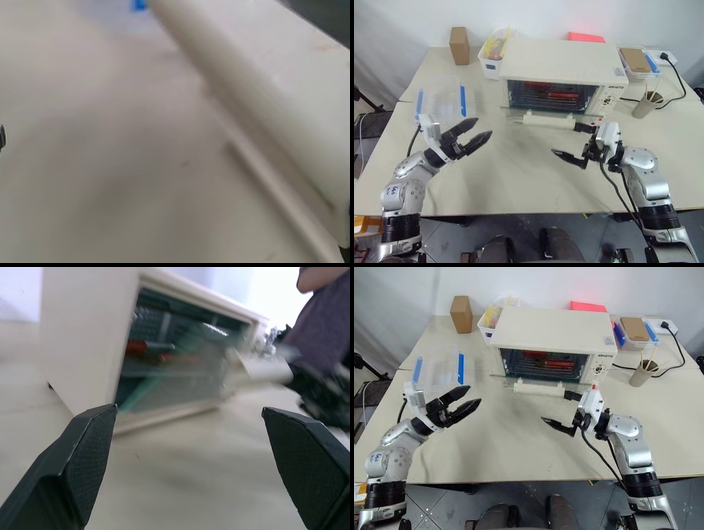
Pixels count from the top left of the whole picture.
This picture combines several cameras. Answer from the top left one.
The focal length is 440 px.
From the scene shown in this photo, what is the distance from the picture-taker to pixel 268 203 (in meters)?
0.272

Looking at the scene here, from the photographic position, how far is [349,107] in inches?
3.22

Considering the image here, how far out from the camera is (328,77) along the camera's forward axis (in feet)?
0.293

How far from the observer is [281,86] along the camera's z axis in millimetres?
91

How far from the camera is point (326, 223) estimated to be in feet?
0.286

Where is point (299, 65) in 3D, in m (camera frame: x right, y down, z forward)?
(0.026, -0.014, 0.093)

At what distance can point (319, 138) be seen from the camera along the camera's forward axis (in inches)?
3.18

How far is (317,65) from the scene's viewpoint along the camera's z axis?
0.303ft

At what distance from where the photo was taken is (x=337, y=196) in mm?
78

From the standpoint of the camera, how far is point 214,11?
0.113 meters
